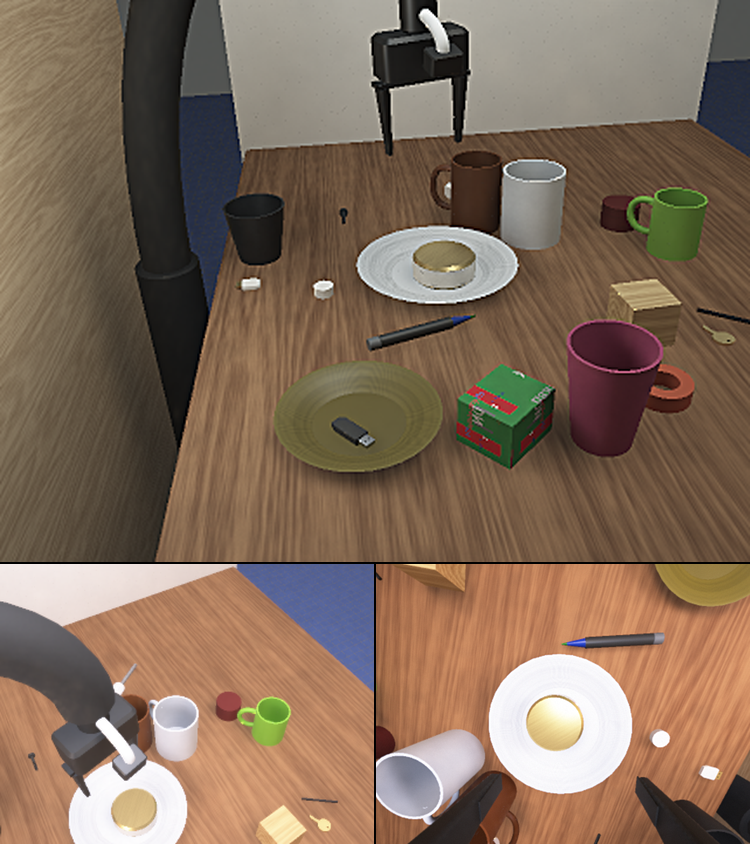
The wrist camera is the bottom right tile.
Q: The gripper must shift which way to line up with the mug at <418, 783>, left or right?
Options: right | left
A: left
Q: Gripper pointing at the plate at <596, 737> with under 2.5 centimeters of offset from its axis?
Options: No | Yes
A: No
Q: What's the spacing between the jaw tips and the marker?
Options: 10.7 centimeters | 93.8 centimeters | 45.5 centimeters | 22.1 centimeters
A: 22.1 centimeters
